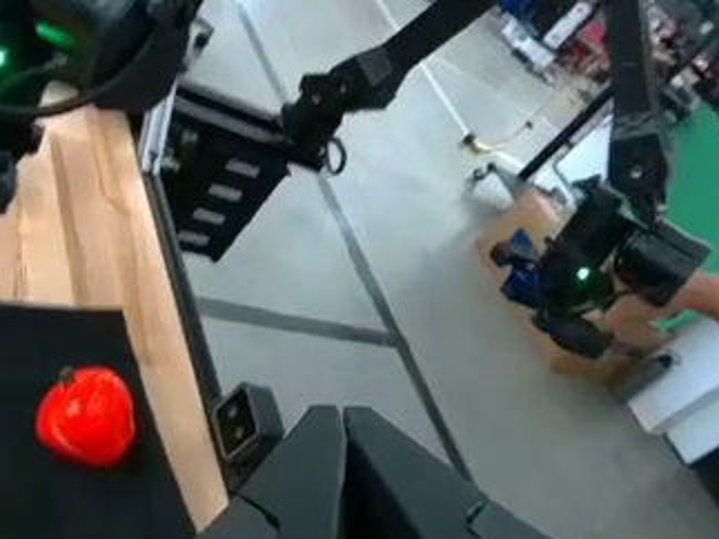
Q1. Would you say the surface at x=562, y=54 or the surface at x=646, y=234 is farther from the camera?
A1. the surface at x=562, y=54

Q2. The surface at x=617, y=451: more than 6 feet from the lens or not? Reply YES or NO.
A2. YES

Q3. Can you estimate how far the surface at x=562, y=54 is from the surface at x=646, y=234, in feet?
A3. about 18.1 feet

Q4. I want to know how far the surface at x=517, y=357 is from the surface at x=225, y=43. (in feet)
A4. about 6.1 feet

Q5. From this vantage point, how far off is the surface at x=517, y=357, in feet?
A5. about 10.1 feet

Q6. Length of the straight line joining the surface at x=617, y=451 and the surface at x=468, y=292, in feet?
A6. about 2.9 feet

